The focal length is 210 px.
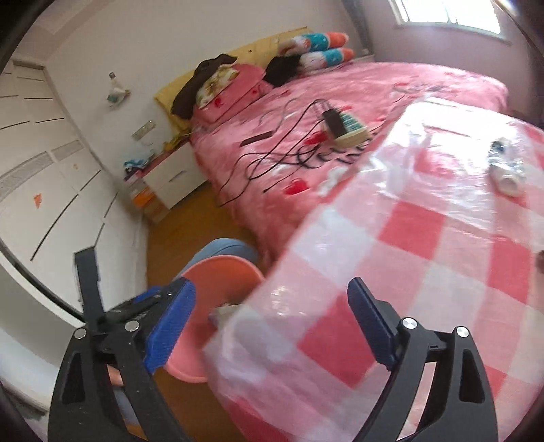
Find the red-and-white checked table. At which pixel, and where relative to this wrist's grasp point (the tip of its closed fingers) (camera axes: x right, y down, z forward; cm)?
(425, 272), offset (11.8, 0.1, 0.1)

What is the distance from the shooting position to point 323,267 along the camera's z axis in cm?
16.6

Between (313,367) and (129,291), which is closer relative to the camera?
(313,367)

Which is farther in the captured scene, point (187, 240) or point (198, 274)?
point (187, 240)

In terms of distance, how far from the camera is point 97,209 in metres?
1.160

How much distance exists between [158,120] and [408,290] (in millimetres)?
2200

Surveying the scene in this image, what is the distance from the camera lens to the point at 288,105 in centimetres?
99.9

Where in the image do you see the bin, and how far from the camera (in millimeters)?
[218, 272], 360 millimeters

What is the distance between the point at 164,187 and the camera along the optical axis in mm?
1625

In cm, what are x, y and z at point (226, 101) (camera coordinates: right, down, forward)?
(-35.3, -91.3, 132.7)

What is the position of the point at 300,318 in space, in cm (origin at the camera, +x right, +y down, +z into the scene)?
(2.0, 7.0, 14.6)

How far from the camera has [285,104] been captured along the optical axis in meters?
1.040

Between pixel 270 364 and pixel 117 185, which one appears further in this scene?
pixel 117 185

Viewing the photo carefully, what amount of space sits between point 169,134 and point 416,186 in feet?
6.998

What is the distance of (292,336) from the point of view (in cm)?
13.9

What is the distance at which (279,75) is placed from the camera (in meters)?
1.641

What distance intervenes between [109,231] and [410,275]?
1679mm

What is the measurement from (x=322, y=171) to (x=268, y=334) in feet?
1.210

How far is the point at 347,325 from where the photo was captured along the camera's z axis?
0.134 metres
